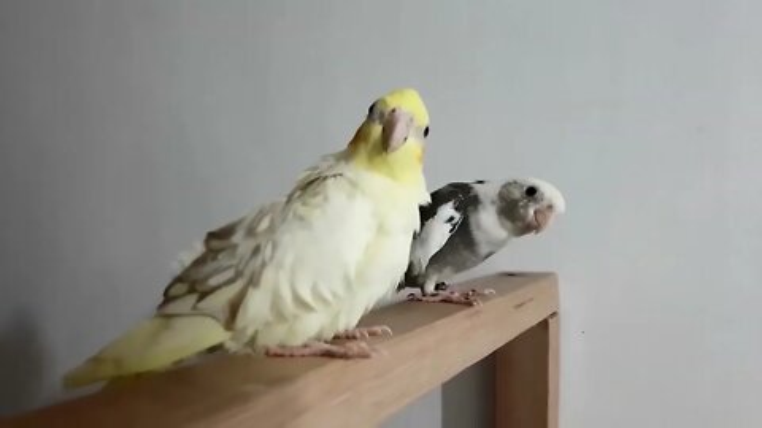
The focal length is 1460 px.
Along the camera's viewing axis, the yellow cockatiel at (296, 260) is 664 mm out.
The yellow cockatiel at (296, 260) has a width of 84 mm.
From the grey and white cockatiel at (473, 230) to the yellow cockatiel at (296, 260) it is 227 mm.
